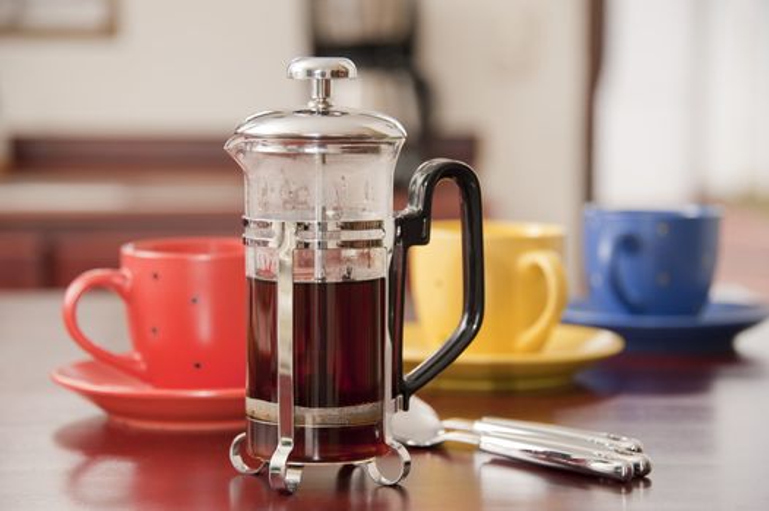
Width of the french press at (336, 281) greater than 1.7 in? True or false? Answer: true
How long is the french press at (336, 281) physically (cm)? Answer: 17.4 cm
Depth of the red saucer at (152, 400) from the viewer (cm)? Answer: 89.8 cm
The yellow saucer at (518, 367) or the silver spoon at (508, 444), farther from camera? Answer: the yellow saucer
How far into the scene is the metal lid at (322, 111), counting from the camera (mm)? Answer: 800 mm
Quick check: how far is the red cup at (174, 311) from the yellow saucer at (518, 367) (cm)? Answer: 19.0 cm
